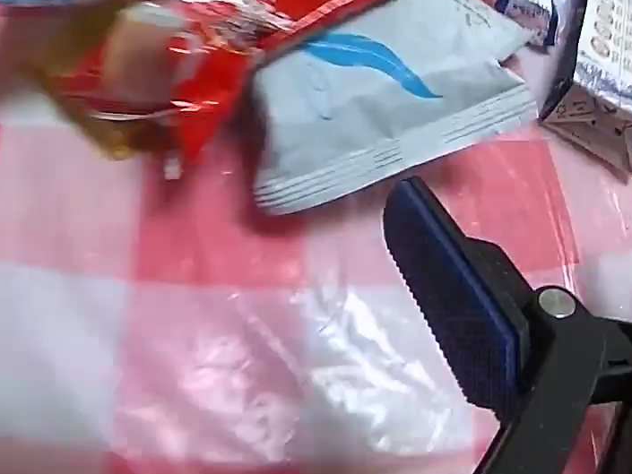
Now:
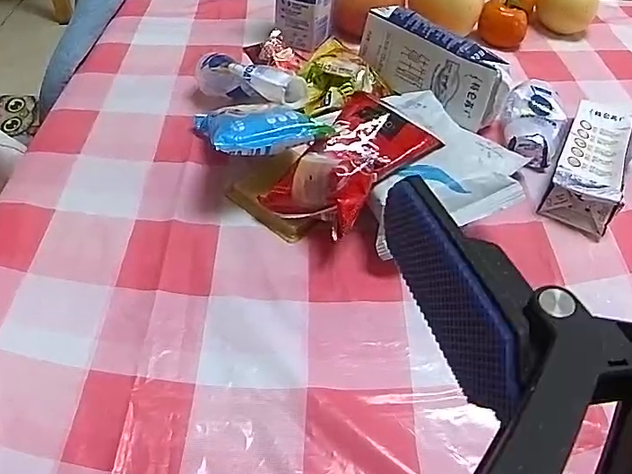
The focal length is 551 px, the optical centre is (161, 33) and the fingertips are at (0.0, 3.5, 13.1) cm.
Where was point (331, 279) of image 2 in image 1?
[178, 235]
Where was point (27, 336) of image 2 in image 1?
out of view
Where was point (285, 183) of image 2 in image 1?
[96, 58]
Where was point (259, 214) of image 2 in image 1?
[67, 106]
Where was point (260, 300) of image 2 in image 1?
[48, 271]
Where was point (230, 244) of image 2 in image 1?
[14, 160]
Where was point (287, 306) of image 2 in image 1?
[92, 287]
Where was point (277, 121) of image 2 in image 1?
out of view
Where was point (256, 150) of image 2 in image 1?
out of view
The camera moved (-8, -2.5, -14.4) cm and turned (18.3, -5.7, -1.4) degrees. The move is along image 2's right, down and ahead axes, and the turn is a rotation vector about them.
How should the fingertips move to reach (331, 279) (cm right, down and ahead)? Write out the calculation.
In image 1: (178, 235)
Lens distortion: too large to triangulate
Estimated depth: about 28.4 cm
Right of the camera: about 9.8 cm
Down from the camera: about 14.2 cm
Offset = (right, down, depth) - fingertips = (9.8, 14.2, 28.4) - (0.0, 3.5, 13.1) = (9.8, 10.7, 15.3) cm
Would closing now pinch that exact spot? no
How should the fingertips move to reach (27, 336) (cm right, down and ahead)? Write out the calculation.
In image 1: out of view, so can't triangulate
Estimated depth: about 26.4 cm
Right of the camera: about -7.4 cm
Down from the camera: about 16.7 cm
Offset = (right, down, depth) - fingertips = (-7.4, 16.7, 26.4) - (0.0, 3.5, 13.1) = (-7.4, 13.2, 13.3) cm
Would closing now pinch that exact spot? no
